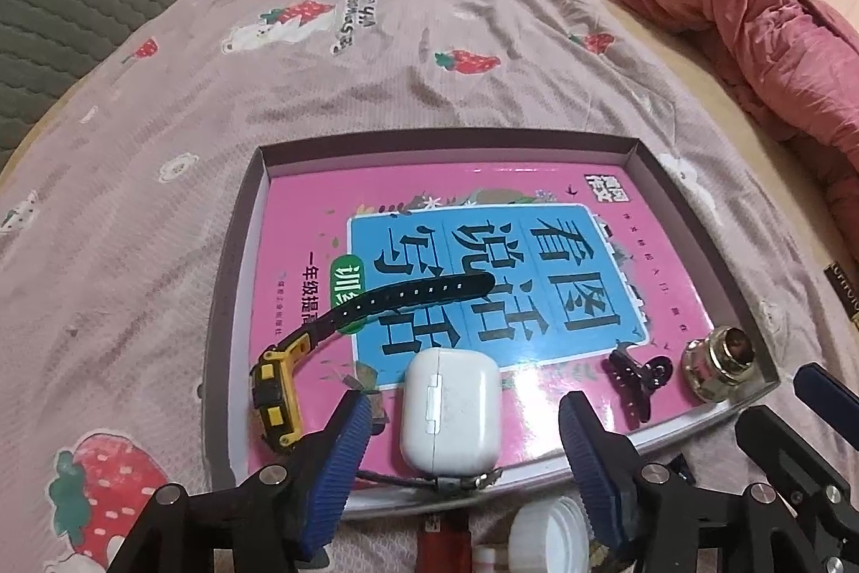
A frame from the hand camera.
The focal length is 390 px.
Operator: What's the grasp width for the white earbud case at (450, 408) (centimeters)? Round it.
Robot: 4
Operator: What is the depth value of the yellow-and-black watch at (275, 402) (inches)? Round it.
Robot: 5
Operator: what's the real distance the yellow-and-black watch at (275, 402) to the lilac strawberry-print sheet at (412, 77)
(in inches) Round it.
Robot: 13
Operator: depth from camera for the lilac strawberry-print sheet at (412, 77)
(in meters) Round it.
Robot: 0.33
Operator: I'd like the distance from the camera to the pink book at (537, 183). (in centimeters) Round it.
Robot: 28
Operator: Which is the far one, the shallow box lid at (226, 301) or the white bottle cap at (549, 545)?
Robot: shallow box lid
